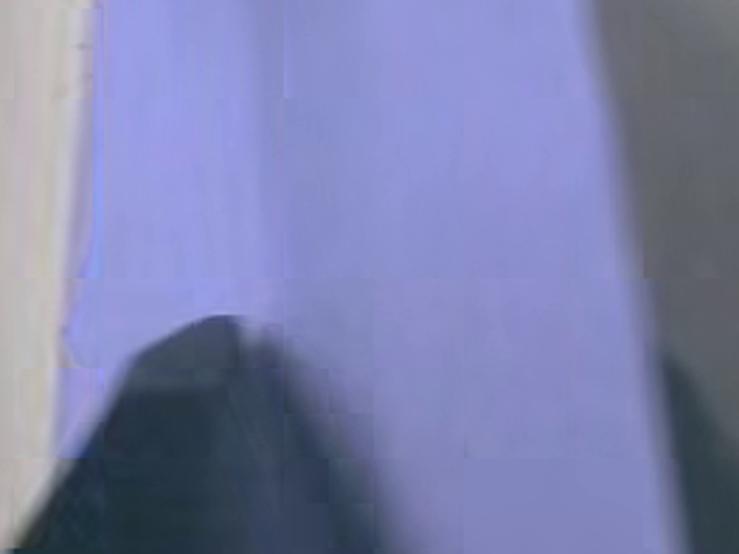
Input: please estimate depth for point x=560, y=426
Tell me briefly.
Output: Close to 7.8 cm.
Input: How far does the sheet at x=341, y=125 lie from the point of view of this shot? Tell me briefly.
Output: The sheet at x=341, y=125 sits about 9.1 cm away.
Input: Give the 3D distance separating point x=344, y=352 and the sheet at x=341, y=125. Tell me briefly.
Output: Just about 2.0 cm.
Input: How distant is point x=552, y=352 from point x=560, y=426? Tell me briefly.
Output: My estimate is 0.6 cm.
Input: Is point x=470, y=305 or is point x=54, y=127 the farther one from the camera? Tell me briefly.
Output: Point x=54, y=127 is further away.
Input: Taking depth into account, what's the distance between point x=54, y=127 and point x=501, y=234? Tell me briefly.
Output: Looks like 11.0 cm.
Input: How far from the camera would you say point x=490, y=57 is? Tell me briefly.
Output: Maybe 9.2 cm.
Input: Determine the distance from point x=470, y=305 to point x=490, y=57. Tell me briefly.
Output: Straight line: 2.2 cm.
